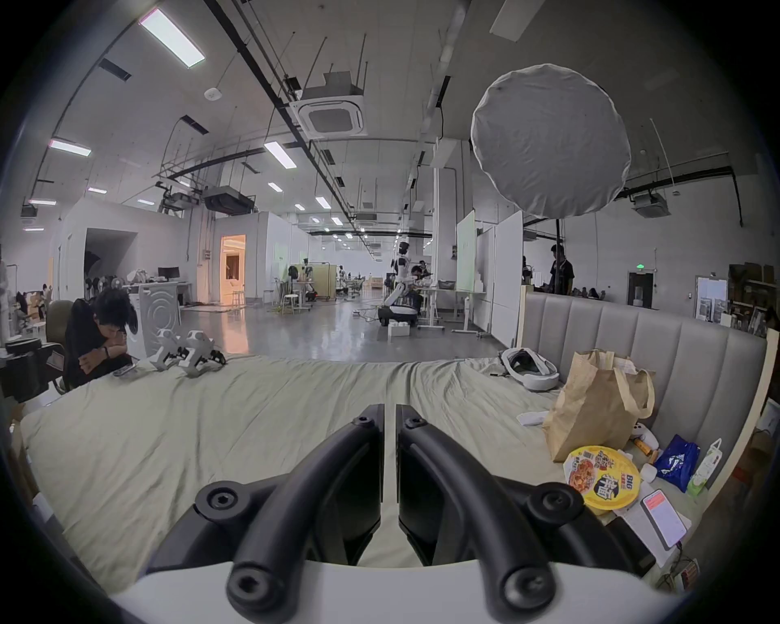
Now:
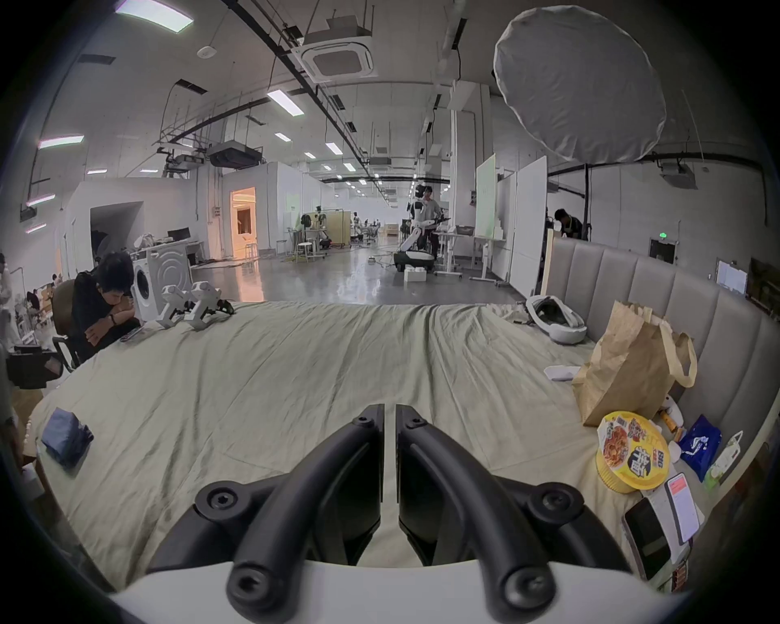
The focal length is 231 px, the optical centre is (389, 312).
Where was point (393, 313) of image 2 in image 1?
[377, 370]
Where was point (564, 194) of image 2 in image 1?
[542, 241]
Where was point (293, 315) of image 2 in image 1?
[283, 370]
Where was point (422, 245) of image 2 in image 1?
[406, 300]
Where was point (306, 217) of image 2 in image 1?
[293, 269]
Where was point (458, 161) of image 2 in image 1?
[440, 216]
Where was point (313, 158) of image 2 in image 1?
[303, 210]
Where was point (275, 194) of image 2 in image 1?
[265, 244]
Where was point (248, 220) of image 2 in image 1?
[237, 267]
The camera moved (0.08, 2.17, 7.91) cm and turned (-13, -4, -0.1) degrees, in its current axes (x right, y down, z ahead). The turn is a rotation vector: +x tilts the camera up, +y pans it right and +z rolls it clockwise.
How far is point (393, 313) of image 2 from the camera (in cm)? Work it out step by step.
In image 1: (377, 370)
Lens distortion: small
Corrected for the turn = (377, 370) rotated by (13, 4, 0.1) degrees = (393, 316)
Parallax in y = 316 - 313 = 3 px, too small to triangulate
Estimated depth ≈ 89.0 cm
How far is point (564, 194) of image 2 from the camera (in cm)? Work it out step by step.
In image 1: (542, 241)
Lens distortion: too large to triangulate
Estimated depth ≈ 594.9 cm
